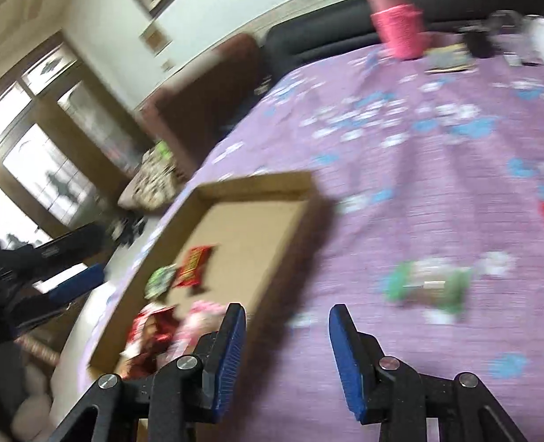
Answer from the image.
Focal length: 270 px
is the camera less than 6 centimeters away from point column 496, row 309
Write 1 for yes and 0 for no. 0
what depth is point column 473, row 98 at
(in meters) 0.246 meters
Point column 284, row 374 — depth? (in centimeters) 17.2 centimeters
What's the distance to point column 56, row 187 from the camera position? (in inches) 89.7 inches
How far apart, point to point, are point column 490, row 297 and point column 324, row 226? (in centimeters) 15.6 centimeters
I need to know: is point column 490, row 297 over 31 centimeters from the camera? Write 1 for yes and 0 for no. 0
